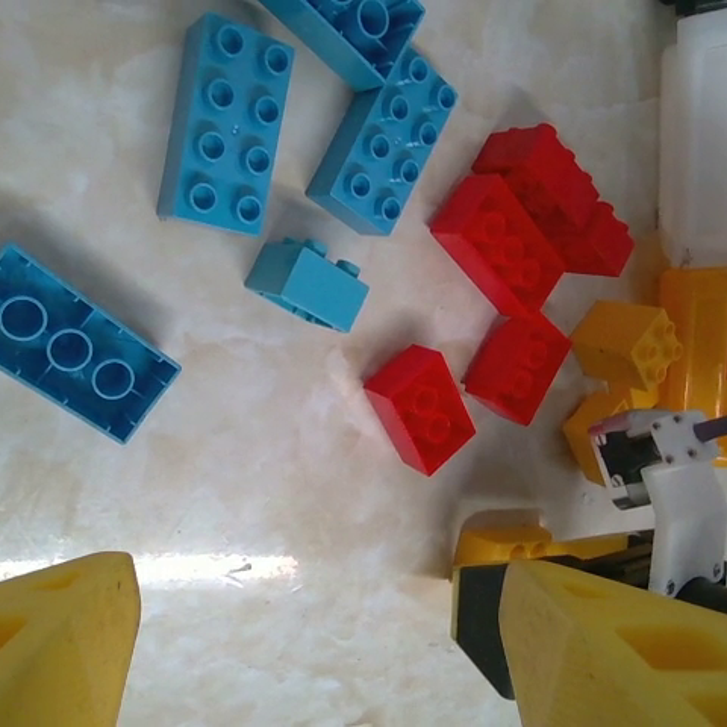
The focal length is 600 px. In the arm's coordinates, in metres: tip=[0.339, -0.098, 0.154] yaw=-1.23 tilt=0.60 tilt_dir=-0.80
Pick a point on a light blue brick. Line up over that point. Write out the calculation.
Light blue brick: pixel (234, 76)
Spot straight below the gripper: (127, 405)
Gap right in the picture ≈ 0.039 m
Gap up in the picture ≈ 0.104 m
Picture right, in the arm's axes = (cos(yaw), sin(yaw)) = (cos(-1.23), sin(-1.23)) = (0.334, -0.942)
Picture up, in the arm's axes = (-sin(yaw), cos(yaw)) = (0.942, 0.334)
Move = gap right × picture right + gap up × picture up = 0.039 × (0.334, -0.942) + 0.104 × (0.942, 0.334) = (0.111, -0.002) m
Goal = tip + move = (0.339, -0.098) + (0.111, -0.002) = (0.450, -0.100) m
Length of the move = √(0.111² + (-0.002)²) = 0.111 m
Lined up to begin with (within 0.02 m)? 0.111 ≥ 0.02, so no
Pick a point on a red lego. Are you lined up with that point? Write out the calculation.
Red lego: pixel (415, 400)
Spot straight below the gripper: (127, 405)
Gap right in the picture ≈ 0.118 m
Gap up in the picture ≈ -0.014 m
Picture right, in the arm's axes = (cos(yaw), sin(yaw)) = (cos(-1.23), sin(-1.23)) = (0.334, -0.942)
Picture up, in the arm's axes = (-sin(yaw), cos(yaw)) = (0.942, 0.334)
Move = gap right × picture right + gap up × picture up = 0.118 × (0.334, -0.942) + (-0.014) × (0.942, 0.334) = (0.026, -0.116) m
Goal = tip + move = (0.339, -0.098) + (0.026, -0.116) = (0.365, -0.214) m
Length of the move = √(0.026² + (-0.116)²) = 0.119 m
Lined up (within 0.02 m)? 0.119 ≥ 0.02, so no
